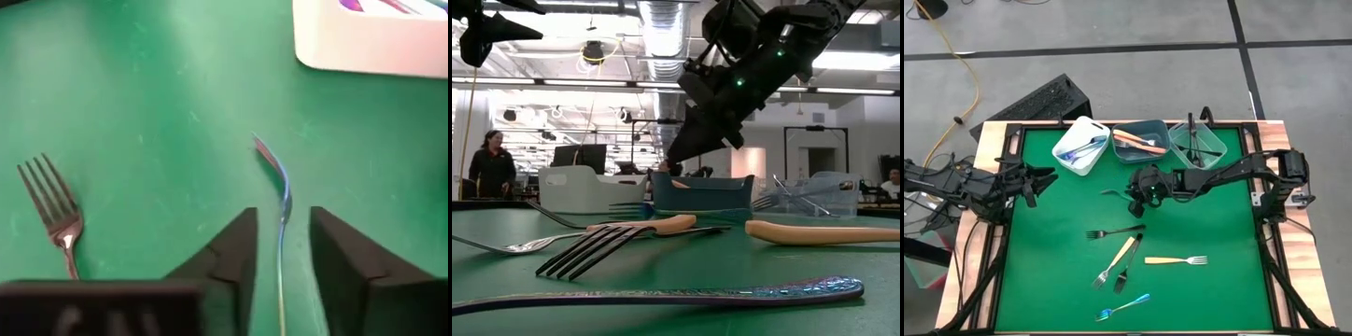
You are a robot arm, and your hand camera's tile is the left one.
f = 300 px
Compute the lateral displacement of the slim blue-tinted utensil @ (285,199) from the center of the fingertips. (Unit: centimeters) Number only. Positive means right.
+1.3
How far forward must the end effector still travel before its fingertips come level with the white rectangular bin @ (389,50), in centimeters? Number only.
15.4
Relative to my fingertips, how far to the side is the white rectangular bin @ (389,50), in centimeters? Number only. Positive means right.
+9.6
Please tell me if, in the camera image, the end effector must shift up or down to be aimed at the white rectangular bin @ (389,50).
up
